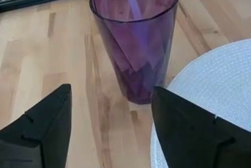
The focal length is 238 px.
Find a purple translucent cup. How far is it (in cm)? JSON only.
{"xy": [135, 30], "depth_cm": 21.5}
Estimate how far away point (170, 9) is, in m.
0.212
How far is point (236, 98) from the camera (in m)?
0.302
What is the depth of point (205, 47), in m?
0.373
